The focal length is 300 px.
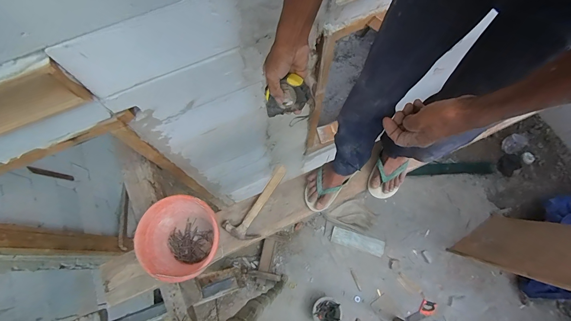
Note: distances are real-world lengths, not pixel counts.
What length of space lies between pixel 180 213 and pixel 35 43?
0.621 meters

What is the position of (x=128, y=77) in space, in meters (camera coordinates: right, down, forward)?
(-0.419, -0.222, 0.793)

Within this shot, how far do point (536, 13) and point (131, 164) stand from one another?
4.238ft

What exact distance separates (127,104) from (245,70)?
0.370m

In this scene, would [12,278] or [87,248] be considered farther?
[87,248]

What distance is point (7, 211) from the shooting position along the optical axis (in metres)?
1.692

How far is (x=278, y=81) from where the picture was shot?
0.588m

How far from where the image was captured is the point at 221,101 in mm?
1085

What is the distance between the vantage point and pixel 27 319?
1.569 metres

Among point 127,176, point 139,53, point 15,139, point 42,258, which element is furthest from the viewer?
point 42,258

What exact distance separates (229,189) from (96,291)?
1215mm

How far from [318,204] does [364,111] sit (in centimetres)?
45.7

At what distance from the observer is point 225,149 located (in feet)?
4.999

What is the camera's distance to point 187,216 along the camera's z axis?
3.514 ft

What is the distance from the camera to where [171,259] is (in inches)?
39.97

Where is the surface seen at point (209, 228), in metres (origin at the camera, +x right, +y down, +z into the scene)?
(-0.274, 0.243, 1.070)

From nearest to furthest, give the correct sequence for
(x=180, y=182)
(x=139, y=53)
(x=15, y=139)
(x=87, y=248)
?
(x=139, y=53) < (x=15, y=139) < (x=180, y=182) < (x=87, y=248)

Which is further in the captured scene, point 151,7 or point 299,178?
point 299,178

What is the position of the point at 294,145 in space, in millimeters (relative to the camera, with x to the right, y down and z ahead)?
(58, -96, 1859)

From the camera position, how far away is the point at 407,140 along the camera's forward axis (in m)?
0.510

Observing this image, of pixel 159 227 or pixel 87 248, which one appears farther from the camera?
pixel 87 248

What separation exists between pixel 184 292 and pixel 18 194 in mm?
1469

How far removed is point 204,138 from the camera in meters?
1.303
